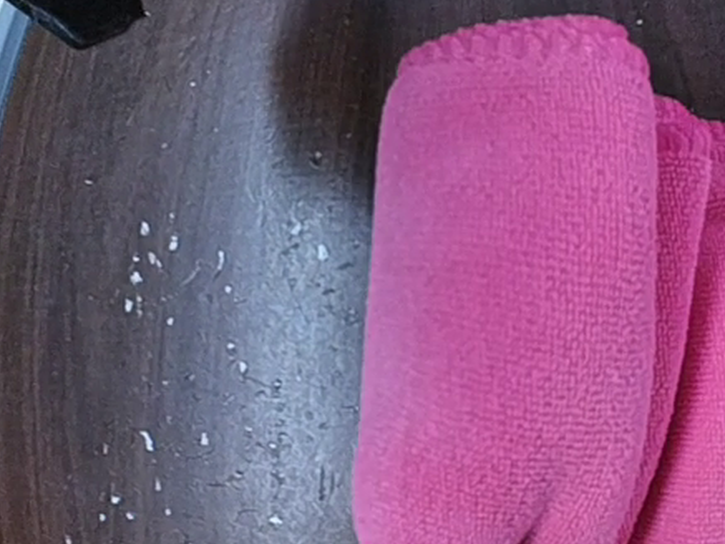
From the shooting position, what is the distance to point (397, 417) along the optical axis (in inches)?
3.03

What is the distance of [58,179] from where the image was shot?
7.23 inches

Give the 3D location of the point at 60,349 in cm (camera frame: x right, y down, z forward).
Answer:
(-10.2, 2.5, 17.0)

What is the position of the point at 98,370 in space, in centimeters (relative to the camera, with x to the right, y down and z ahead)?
(-8.3, 3.0, 16.1)

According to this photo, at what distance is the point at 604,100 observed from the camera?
7.0 centimetres

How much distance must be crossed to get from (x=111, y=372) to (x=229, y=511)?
0.06 meters

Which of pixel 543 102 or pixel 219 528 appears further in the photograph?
pixel 219 528

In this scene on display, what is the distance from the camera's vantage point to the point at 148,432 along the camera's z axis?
15.1cm

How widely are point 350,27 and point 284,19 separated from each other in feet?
0.08

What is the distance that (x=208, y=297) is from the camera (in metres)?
0.15

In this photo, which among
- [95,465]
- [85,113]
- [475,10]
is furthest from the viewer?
[85,113]

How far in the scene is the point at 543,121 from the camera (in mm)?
71

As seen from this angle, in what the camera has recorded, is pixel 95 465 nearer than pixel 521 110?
No

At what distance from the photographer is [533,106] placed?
0.07 m

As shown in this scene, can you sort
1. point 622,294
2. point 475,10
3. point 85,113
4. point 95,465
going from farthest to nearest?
1. point 85,113
2. point 95,465
3. point 475,10
4. point 622,294

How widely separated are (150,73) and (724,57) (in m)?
0.17

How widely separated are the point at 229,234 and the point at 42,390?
0.303 feet

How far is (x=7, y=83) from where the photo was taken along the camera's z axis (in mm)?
213

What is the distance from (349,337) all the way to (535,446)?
0.227 ft

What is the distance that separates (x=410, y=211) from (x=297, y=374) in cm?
6.9

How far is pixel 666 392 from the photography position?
0.09 m

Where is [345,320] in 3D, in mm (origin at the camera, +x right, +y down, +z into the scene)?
(-4, 12, 134)

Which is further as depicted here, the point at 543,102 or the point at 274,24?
the point at 274,24
